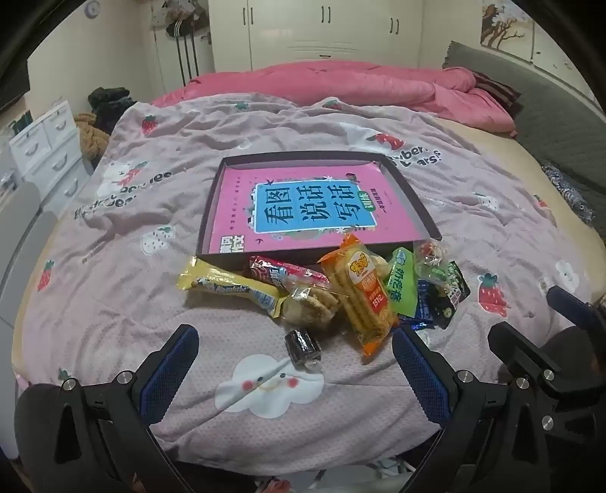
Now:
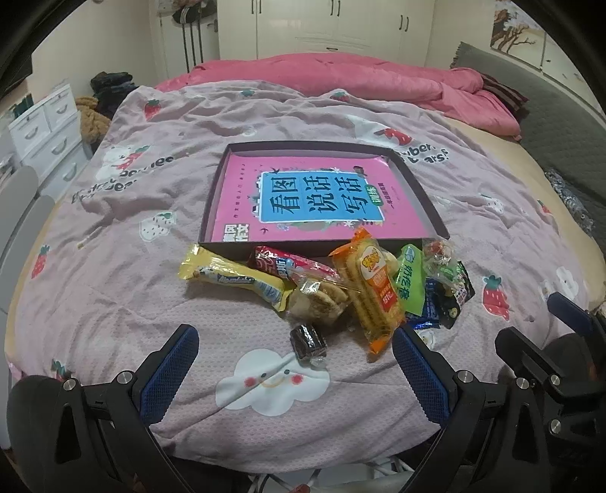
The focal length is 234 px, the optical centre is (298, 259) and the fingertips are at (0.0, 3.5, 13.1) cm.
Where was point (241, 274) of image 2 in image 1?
[237, 283]
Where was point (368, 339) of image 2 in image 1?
[361, 342]
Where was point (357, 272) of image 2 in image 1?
[346, 277]
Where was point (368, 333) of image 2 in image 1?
[360, 336]
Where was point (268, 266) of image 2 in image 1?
[262, 274]
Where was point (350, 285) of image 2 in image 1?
[339, 290]
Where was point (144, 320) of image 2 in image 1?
[147, 330]
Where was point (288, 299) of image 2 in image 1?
[282, 305]
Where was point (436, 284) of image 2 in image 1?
[429, 285]
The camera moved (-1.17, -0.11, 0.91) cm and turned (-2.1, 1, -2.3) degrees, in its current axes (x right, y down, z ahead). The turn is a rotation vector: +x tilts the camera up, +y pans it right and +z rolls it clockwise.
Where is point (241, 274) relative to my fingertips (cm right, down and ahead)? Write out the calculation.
Match in image 1: (237, 283)
Lens distortion: small
Corrected for the turn = (237, 283) rotated by (2.1, -1, 2.3) degrees = (232, 272)
Disparity in x = 232 − 241 = -9 px, too small to triangulate
Estimated depth ≈ 21.4 cm
Right of the camera = (x − centre x) × depth ÷ focal length = (241 − 298) × 21.4 ÷ 234 = -5.2 cm
Down from the camera = (y − centre y) × depth ÷ focal length = (274 − 259) × 21.4 ÷ 234 = 1.4 cm
From the fingertips = (right, down, depth) − fingertips = (-5.2, 1.4, 21.4) − (0.0, 3.5, 13.1) = (-5.2, -2.1, 8.3) cm
Between the fingers? no
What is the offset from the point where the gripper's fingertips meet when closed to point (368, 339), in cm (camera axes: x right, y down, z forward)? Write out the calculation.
Match in image 1: (361, 342)
Lens distortion: too large to triangulate
Estimated depth ≈ 19.6 cm
Right of the camera ≈ 6.3 cm
Down from the camera ≈ 7.2 cm
From the fingertips = (right, down, depth) − fingertips = (6.3, 7.2, 19.6) − (0.0, 3.5, 13.1) = (6.3, 3.7, 6.5) cm
Between the fingers? no
